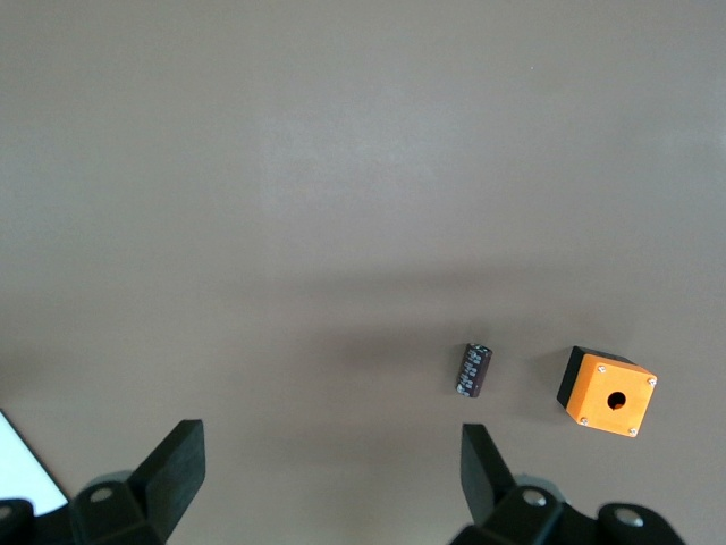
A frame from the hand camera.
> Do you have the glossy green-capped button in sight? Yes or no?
no
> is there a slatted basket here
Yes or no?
no
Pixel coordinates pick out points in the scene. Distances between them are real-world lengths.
> What's the length of the vector from the spot at x=606, y=483 to the spot at x=629, y=366?
The spot at x=606, y=483 and the spot at x=629, y=366 are 18.8 cm apart.
